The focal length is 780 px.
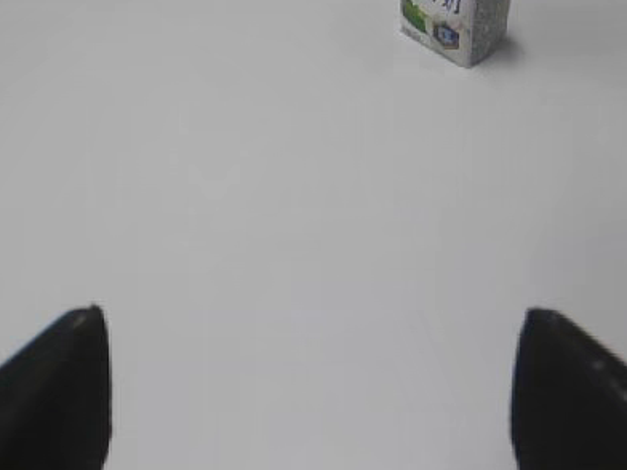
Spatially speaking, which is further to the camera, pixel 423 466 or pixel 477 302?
pixel 477 302

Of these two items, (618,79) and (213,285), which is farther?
(618,79)

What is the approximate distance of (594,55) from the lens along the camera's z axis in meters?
0.504

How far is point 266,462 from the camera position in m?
0.354

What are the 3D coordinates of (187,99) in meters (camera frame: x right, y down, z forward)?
(-0.082, -0.088, 0.505)

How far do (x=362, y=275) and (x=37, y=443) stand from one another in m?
0.323

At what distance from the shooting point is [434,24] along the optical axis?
503 mm

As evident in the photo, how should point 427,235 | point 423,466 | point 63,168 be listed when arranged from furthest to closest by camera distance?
point 63,168 → point 427,235 → point 423,466

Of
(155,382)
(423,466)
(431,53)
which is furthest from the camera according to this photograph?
(431,53)

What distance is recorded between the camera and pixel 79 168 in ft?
1.551

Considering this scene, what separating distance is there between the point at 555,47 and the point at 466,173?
130 millimetres

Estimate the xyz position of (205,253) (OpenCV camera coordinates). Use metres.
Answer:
(-0.058, 0.010, 0.427)

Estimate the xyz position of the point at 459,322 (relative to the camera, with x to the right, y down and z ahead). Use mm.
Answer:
(71, 42, 391)

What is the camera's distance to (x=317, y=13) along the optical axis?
0.553 meters

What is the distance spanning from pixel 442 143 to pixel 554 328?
36.2cm

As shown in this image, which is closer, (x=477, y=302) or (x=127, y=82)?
(x=477, y=302)

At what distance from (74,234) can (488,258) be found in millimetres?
226

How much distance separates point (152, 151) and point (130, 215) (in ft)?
0.165

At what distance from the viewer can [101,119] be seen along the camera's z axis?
49.8 centimetres

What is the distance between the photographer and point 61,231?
44.3 centimetres

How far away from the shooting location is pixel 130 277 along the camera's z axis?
16.56 inches

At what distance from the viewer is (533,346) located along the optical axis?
0.112m

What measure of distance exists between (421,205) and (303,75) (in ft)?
0.437
